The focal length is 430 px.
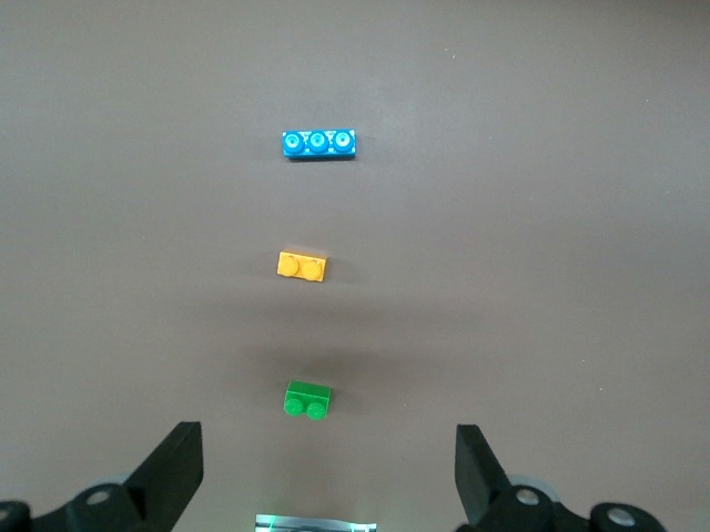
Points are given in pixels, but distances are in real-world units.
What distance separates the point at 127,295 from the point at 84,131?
23.5 cm

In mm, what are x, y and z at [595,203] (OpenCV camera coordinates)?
(336, -96, 607)

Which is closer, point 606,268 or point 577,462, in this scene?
point 606,268

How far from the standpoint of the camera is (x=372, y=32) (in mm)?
565

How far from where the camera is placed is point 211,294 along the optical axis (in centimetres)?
62.8

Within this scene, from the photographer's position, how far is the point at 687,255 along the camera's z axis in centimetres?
62.0

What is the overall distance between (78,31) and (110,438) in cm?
58.9

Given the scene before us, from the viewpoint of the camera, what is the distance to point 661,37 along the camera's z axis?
1.864ft

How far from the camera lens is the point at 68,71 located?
0.573 m

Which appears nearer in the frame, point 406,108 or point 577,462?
point 406,108

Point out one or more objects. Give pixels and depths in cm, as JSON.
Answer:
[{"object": "blue three-stud brick", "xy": [317, 144], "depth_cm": 54.8}, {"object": "green two-stud brick", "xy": [310, 399], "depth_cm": 61.4}, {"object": "yellow block", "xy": [303, 266], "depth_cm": 57.7}]

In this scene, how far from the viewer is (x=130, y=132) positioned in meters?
0.587

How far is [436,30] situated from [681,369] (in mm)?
616

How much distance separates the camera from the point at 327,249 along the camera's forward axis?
617 millimetres

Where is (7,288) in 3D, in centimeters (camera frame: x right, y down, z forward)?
(-51.5, 2.6, 62.5)

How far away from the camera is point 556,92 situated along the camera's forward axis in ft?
1.903

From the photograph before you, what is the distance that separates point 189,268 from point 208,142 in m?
0.181

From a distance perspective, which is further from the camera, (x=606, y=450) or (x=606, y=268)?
(x=606, y=450)
